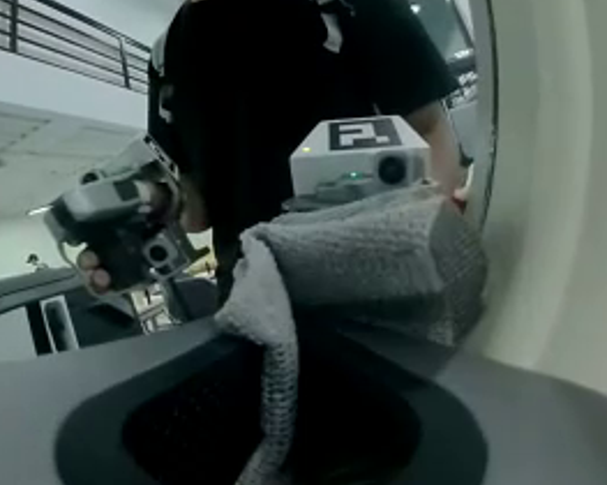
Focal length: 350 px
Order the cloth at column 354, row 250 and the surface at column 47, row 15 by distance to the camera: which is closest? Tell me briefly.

Should be the cloth at column 354, row 250.

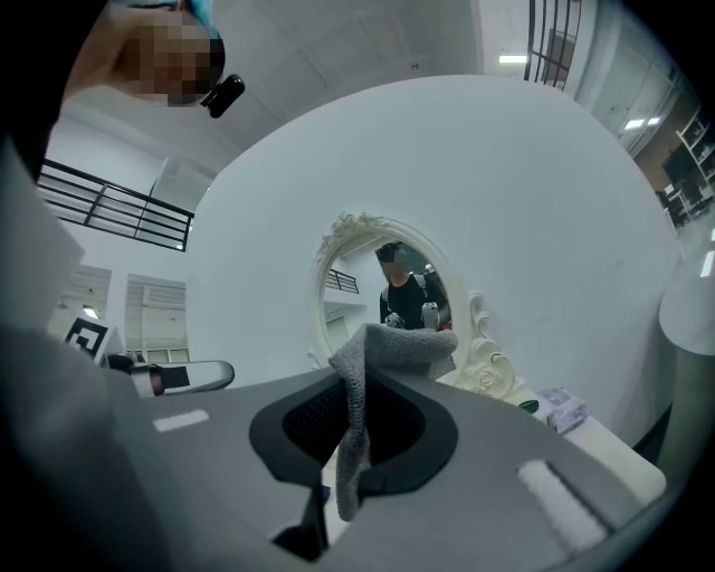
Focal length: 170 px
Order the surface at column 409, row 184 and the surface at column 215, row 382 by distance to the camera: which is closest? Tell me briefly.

Should be the surface at column 215, row 382.

